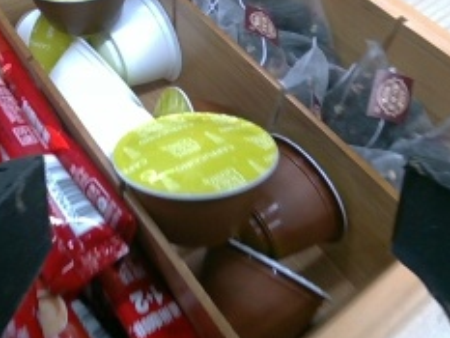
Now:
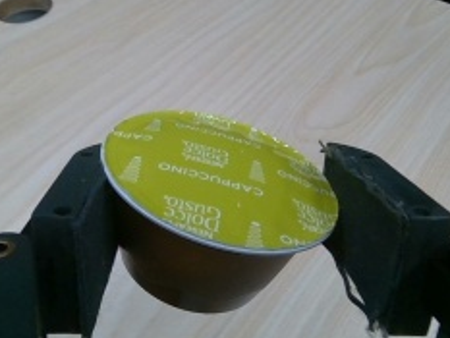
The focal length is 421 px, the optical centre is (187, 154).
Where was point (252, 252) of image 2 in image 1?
moved
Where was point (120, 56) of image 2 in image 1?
out of view
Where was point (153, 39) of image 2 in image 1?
out of view
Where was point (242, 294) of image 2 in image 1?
on the gripper
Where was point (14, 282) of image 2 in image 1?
on the gripper
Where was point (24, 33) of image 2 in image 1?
out of view
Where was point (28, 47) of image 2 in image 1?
out of view
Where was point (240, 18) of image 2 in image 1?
out of view
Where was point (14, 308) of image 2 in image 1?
on the gripper
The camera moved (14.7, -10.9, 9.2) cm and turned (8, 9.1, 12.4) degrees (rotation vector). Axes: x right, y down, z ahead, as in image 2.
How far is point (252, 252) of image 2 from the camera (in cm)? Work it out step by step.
Match in image 1: it moved, so can't triangulate
Depth: about 7.4 cm
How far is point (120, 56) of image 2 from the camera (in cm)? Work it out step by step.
Match in image 1: out of view, so can't triangulate
Depth: about 32.0 cm
